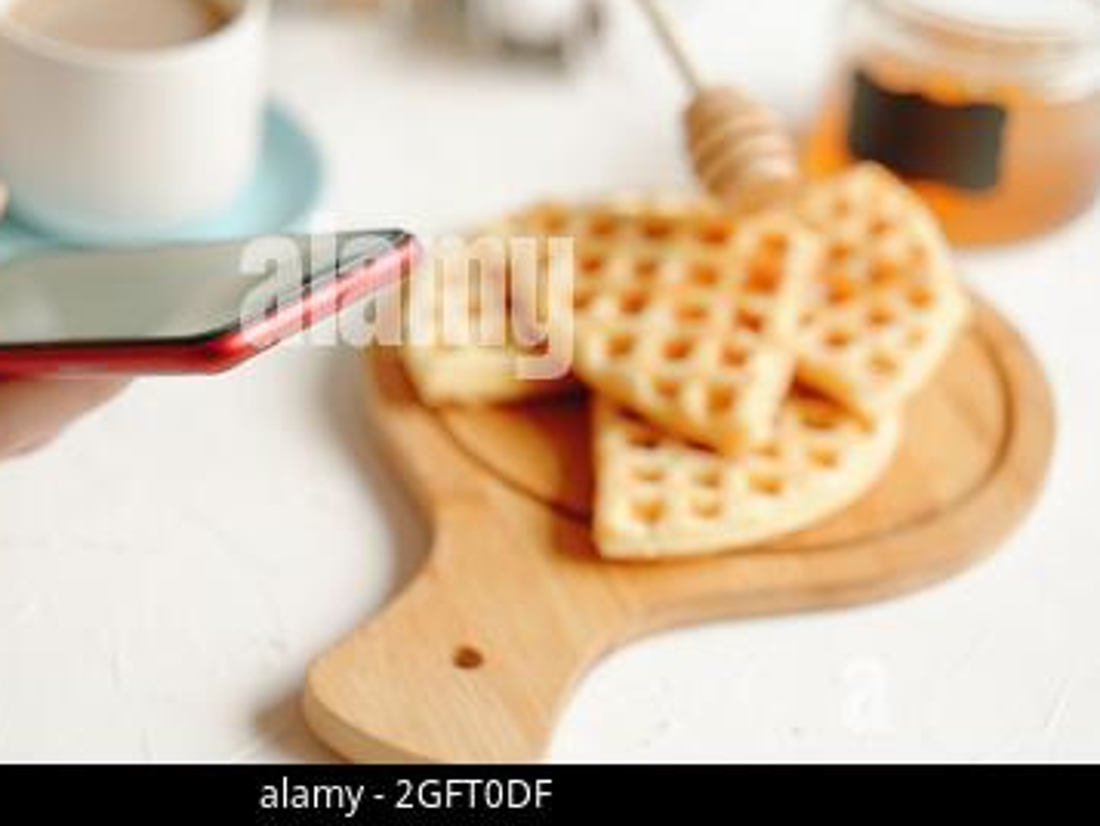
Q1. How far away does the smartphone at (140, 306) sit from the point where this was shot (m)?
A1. 0.839 meters

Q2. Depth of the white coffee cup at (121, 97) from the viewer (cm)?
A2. 96.3 centimeters

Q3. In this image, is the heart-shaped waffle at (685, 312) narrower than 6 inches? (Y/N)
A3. Y

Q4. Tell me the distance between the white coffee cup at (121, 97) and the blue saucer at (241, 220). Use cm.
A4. 7.1 centimeters

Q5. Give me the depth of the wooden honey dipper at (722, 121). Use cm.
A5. 96.6 centimeters

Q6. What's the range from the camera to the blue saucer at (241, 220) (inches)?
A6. 39.9 inches

